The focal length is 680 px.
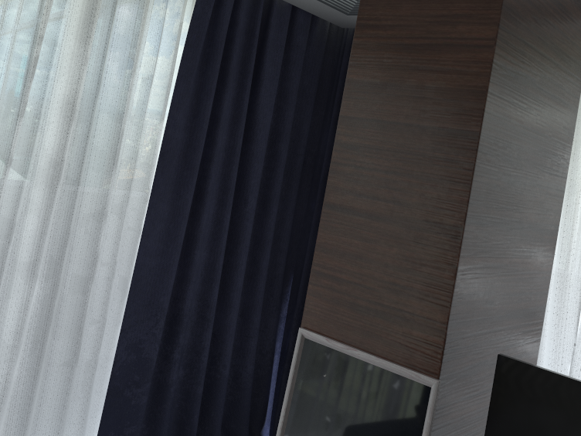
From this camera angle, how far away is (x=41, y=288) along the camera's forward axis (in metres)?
2.89

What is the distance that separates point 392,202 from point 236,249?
171 cm

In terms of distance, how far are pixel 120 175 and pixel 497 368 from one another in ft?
6.01

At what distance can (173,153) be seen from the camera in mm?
3218

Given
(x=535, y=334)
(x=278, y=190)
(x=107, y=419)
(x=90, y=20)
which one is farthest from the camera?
(x=278, y=190)

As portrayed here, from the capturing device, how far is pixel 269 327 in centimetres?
401

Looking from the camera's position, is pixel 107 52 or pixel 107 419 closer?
pixel 107 52

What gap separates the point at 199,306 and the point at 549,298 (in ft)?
5.60

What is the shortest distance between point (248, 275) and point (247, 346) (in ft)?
1.26

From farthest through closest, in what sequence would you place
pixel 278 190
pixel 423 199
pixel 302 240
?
pixel 302 240
pixel 278 190
pixel 423 199

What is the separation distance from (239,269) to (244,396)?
745 mm

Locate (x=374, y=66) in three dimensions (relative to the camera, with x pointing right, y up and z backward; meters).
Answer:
(0.27, 0.48, -2.12)

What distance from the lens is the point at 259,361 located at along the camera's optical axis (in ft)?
13.3

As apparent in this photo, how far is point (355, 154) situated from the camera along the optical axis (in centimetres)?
215

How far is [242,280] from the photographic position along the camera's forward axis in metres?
3.70

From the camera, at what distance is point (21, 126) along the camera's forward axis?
2.68 m

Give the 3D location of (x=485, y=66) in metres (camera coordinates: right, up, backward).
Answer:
(0.55, 0.43, -1.88)

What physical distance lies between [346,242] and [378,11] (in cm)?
74

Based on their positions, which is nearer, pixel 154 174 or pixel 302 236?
pixel 154 174

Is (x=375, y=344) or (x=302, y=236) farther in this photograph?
(x=302, y=236)

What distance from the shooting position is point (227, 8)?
10.6 ft

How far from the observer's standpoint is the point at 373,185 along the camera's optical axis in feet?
6.91

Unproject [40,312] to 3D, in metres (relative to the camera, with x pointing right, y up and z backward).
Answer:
(-1.02, -0.38, -2.90)
